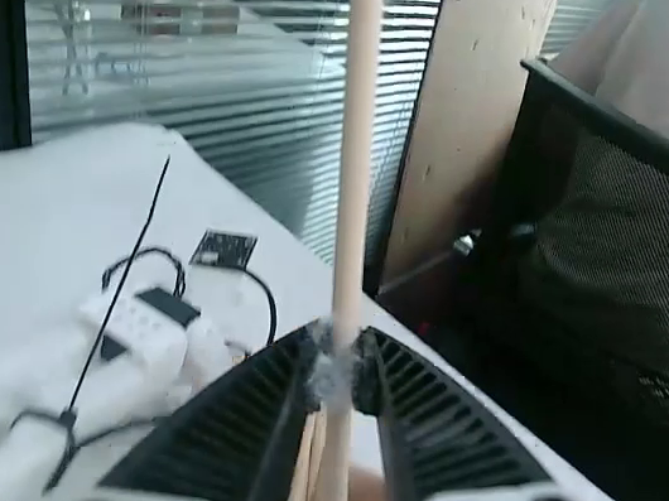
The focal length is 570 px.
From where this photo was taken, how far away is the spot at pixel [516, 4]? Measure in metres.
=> 1.138 m.
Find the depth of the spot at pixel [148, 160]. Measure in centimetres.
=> Depth: 70.2 cm.
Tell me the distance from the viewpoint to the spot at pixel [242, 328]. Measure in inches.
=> Approximately 20.8 in.
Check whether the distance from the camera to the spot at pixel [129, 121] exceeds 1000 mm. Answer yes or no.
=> no
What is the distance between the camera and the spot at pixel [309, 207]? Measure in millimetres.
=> Roughly 1140 mm from the viewpoint.
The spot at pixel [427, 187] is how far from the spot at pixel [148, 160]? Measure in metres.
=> Around 0.699 m, point to point.
